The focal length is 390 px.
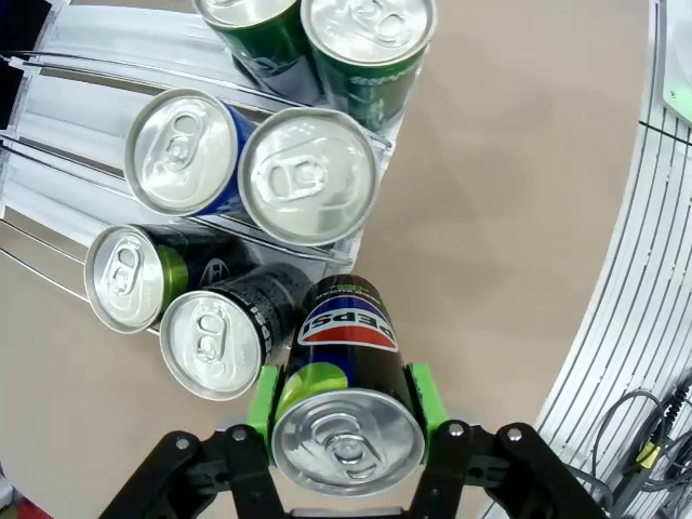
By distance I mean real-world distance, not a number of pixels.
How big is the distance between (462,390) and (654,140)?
42.5cm

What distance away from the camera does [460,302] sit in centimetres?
28.8

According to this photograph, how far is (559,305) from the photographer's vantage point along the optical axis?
28.7 cm

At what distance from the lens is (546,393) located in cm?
29.8

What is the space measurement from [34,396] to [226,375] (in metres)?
0.35

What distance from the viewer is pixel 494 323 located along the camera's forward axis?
29.0 centimetres

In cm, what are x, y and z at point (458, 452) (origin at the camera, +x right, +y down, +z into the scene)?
(2.9, 5.0, 9.2)

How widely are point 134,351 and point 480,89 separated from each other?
1.181 feet

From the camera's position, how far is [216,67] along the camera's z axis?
26.3 centimetres

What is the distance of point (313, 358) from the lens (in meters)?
0.13

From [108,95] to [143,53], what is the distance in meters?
0.05

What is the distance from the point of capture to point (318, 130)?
0.14 metres

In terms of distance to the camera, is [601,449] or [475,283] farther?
[601,449]

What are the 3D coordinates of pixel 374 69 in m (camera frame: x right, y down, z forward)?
(0.010, -0.073, 0.136)

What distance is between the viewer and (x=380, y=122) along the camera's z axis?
0.23 meters

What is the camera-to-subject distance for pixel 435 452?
93mm

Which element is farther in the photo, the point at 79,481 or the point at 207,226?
the point at 79,481

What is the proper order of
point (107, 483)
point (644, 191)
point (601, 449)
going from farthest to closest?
1. point (601, 449)
2. point (644, 191)
3. point (107, 483)

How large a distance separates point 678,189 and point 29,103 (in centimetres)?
78.8

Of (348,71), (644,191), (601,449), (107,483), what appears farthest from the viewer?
(601,449)

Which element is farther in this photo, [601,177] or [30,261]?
[30,261]

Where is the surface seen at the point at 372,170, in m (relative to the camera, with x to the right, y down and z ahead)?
(0.009, -0.033, 0.139)

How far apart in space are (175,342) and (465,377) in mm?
227
